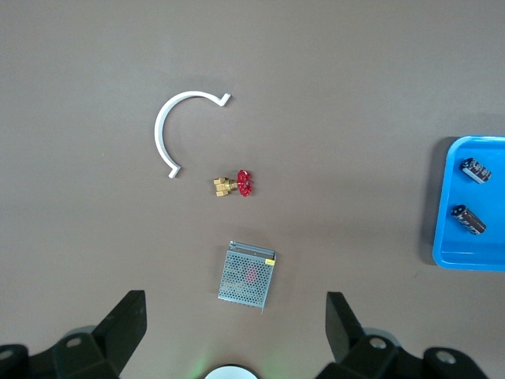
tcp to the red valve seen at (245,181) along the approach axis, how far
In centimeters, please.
42.8
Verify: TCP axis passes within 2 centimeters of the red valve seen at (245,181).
No
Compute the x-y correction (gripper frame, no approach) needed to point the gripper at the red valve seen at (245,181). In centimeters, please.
left 1.0, up 4.6
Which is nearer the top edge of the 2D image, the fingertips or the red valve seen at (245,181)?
The red valve seen at (245,181)
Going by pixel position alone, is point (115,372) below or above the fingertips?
Below
